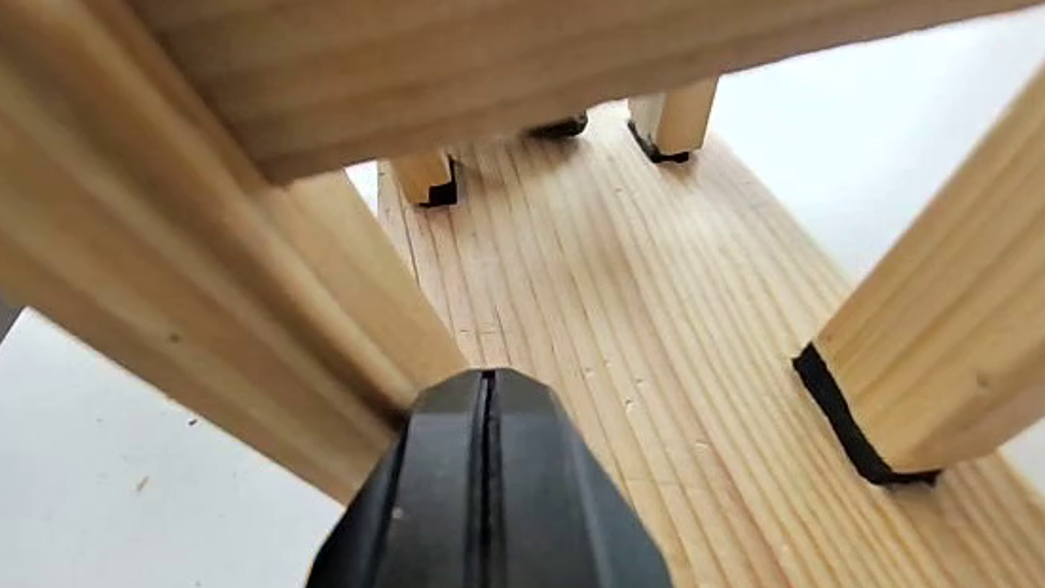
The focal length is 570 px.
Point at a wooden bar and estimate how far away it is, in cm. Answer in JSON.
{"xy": [80, 183], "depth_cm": 5.8}
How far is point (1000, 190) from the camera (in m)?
0.098
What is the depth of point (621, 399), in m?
0.138
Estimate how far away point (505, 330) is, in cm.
15.6
